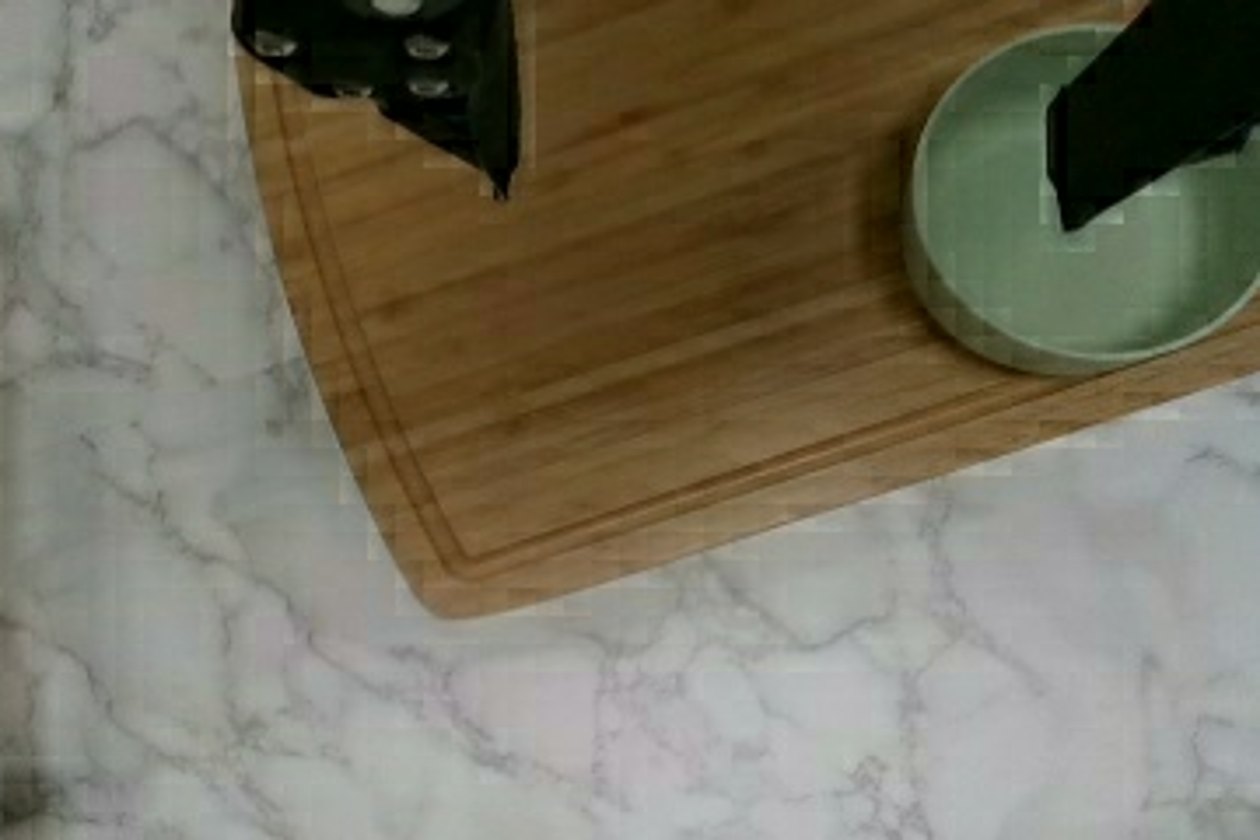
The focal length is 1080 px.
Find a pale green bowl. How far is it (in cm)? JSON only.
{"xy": [1072, 306], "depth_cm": 38.4}
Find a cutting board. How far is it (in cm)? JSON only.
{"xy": [638, 369], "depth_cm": 40.6}
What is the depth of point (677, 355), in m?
0.41
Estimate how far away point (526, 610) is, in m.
0.42
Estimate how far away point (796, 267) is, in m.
0.40
